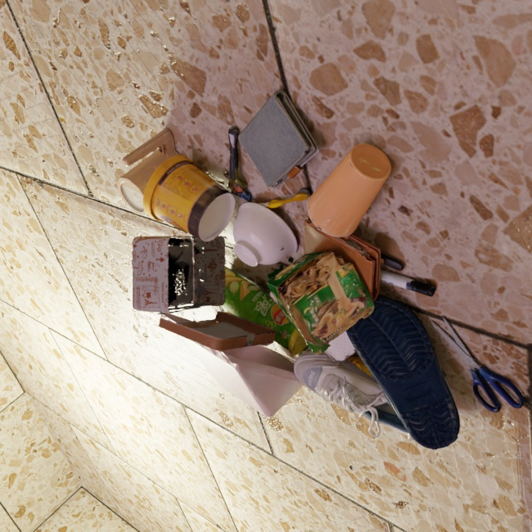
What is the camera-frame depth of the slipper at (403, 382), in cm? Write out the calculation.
Edge pixels: (374, 305), (457, 438)
Physical size across the line of sight ≈ 23.7 cm
Size in the image = √((457 - 374)² + (438 - 305)²) = 157 px
Focal length ≈ 750 px
Distance from the camera = focal length · physical size / size in the image = 750 · 23.7 / 157 = 113.2 cm
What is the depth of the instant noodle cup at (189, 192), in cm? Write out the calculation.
Edge pixels: (150, 177), (229, 222)
Physical size across the line of sight ≈ 15.1 cm
Size in the image = √((229 - 150)² + (222 - 177)²) = 91 px
Distance from the camera = focal length · physical size / size in the image = 750 · 15.1 / 91 = 124.5 cm
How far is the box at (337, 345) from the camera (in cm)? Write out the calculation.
Edge pixels: (269, 296), (349, 338)
Physical size across the line of sight ≈ 14.8 cm
Size in the image = √((349 - 269)² + (338 - 296)²) = 90 px
Distance from the camera = focal length · physical size / size in the image = 750 · 14.8 / 90 = 123.3 cm
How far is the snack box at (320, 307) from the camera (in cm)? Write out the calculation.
Edge pixels: (299, 259), (346, 331)
Physical size across the line of sight ≈ 12.6 cm
Size in the image = √((346 - 299)² + (331 - 259)²) = 86 px
Distance from the camera = focal length · physical size / size in the image = 750 · 12.6 / 86 = 109.9 cm
